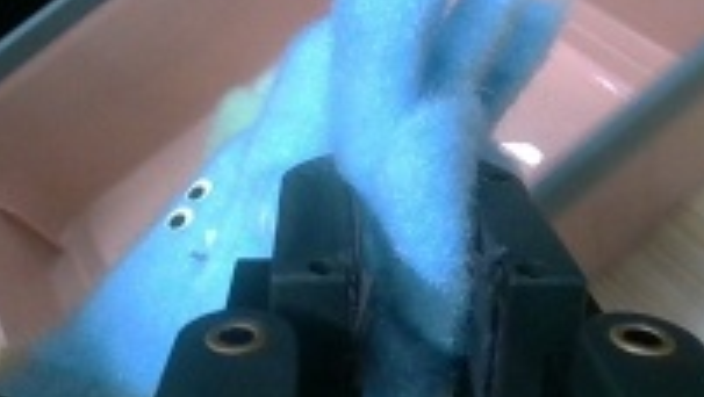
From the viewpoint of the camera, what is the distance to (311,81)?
108mm

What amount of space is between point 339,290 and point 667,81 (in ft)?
0.452

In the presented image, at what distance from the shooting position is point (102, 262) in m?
0.322

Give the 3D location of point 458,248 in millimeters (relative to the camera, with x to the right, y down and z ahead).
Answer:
(12, 6, 84)

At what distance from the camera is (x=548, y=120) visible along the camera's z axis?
0.954ft

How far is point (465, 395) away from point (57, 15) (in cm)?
25.4

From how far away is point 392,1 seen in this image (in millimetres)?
92

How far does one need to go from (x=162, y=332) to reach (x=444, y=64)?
0.173 ft

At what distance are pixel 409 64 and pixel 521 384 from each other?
0.041m

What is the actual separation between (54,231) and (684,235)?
0.825ft

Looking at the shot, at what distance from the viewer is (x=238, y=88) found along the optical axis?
34.6 centimetres

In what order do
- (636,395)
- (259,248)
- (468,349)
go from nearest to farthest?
(636,395) < (468,349) < (259,248)

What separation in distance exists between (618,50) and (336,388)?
0.257 metres

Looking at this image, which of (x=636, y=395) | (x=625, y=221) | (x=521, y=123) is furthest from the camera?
(x=521, y=123)

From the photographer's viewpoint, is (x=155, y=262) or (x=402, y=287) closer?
(x=402, y=287)

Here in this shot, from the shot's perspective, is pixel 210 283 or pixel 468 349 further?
pixel 210 283

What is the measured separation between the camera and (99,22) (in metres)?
0.293

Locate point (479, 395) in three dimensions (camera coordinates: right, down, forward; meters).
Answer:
(0.013, 0.020, 0.077)

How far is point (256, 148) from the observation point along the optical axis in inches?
4.47

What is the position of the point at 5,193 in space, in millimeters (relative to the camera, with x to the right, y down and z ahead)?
(-143, -2, 305)

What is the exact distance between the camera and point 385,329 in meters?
0.086

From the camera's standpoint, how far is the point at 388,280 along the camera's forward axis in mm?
86

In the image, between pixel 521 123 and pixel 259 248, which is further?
pixel 521 123
